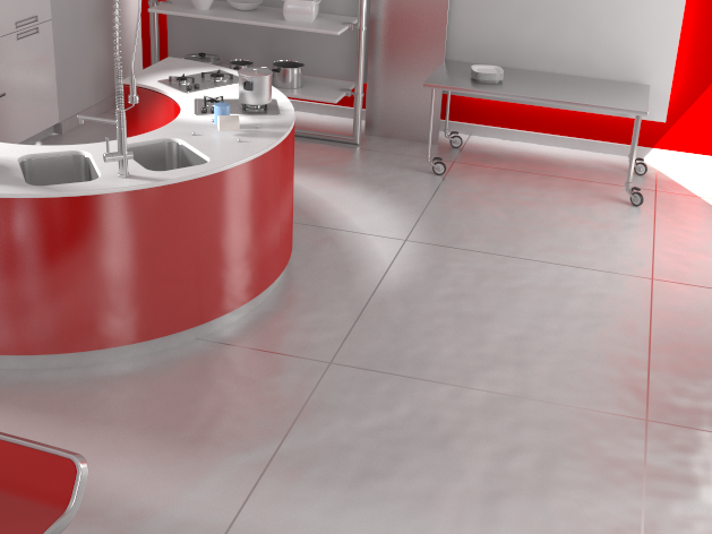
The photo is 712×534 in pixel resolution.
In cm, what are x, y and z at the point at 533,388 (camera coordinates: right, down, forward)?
(84, 57, 473)

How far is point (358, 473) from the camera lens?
4.13m

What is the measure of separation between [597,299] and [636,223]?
1215mm

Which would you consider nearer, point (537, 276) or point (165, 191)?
point (165, 191)

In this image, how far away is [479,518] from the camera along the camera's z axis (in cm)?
390

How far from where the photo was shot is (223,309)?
5.05 m

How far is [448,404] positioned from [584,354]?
863 mm

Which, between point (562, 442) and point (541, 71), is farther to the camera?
point (541, 71)

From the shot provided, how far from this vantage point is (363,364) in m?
4.87

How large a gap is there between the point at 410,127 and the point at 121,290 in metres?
3.69

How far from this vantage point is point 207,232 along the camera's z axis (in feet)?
15.7

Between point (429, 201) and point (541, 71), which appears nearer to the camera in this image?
point (429, 201)

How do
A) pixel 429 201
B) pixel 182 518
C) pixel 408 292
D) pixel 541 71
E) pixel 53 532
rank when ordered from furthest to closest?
pixel 541 71
pixel 429 201
pixel 408 292
pixel 182 518
pixel 53 532

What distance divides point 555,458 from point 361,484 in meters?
0.84

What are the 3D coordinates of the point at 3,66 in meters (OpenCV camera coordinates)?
(-2.34, -1.35, 6.84)

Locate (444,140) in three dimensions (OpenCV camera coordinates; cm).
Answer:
(70, -100, 790)

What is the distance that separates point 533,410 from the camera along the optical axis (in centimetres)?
457

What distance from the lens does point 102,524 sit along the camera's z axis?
3.84m

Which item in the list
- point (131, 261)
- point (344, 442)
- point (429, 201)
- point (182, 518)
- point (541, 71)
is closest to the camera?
point (182, 518)

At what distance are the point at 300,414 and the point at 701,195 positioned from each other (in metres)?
3.94

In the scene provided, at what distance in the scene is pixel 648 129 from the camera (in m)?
7.64

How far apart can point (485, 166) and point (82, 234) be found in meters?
3.68

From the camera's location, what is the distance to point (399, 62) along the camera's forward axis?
7615mm
